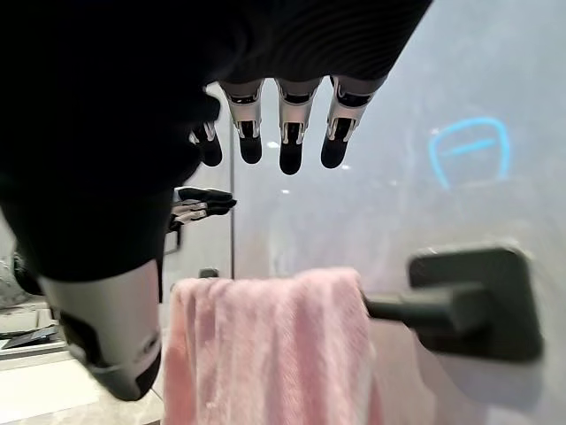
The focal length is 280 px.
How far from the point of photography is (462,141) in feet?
0.629

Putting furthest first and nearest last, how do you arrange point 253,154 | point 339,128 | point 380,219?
point 380,219, point 253,154, point 339,128

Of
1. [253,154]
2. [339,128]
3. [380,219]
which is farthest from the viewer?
[380,219]

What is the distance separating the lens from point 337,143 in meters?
0.162

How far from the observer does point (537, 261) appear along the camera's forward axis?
6.07 inches

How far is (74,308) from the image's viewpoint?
6.3 centimetres

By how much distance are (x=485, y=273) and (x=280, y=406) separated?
153mm

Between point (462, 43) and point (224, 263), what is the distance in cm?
37.0

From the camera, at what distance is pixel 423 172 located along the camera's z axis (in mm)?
211

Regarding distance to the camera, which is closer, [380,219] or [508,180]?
[508,180]

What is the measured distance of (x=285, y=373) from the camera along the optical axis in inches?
7.32

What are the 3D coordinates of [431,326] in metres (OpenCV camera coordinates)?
(0.082, 0.052, 0.144)

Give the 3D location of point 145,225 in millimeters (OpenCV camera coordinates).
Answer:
(-27, 0, 61)

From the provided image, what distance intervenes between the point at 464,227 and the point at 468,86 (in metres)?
0.097

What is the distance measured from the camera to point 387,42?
7.5cm

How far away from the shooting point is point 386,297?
0.530 feet

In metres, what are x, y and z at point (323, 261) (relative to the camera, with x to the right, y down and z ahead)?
(0.054, 0.037, 0.279)

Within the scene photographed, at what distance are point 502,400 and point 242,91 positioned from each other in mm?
220

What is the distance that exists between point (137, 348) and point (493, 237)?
0.198m

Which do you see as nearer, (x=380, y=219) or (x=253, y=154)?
(x=253, y=154)

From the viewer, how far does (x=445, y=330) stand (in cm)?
14.1

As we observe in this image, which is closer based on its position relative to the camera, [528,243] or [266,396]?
[528,243]

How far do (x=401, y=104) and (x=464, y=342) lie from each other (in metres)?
0.181
